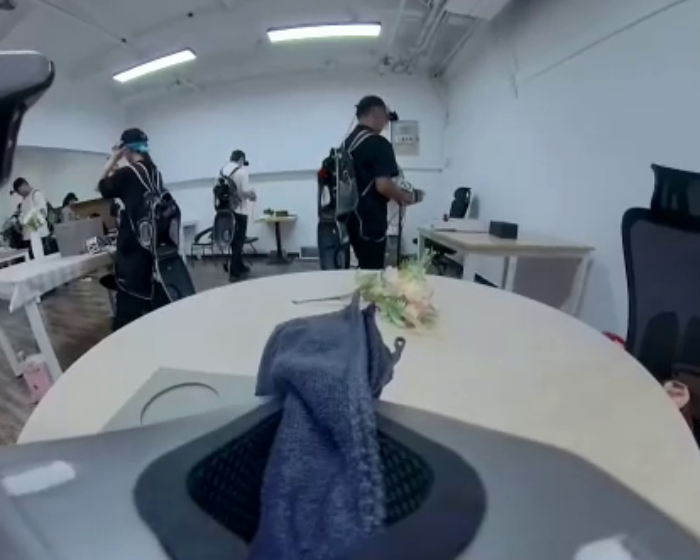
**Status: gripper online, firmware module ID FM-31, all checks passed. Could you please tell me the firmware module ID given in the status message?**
FM-31

**Would you say the spot at (x=169, y=401) or the surface at (x=107, y=141) is farther from the camera?**
The surface at (x=107, y=141).

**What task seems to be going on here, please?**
Handling a cloth at a table

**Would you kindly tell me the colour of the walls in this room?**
The walls are white.

**What is the true 3D distance from the spot at (x=169, y=401) to the surface at (x=205, y=195)? Report lengths in meters.**
4.79 meters.

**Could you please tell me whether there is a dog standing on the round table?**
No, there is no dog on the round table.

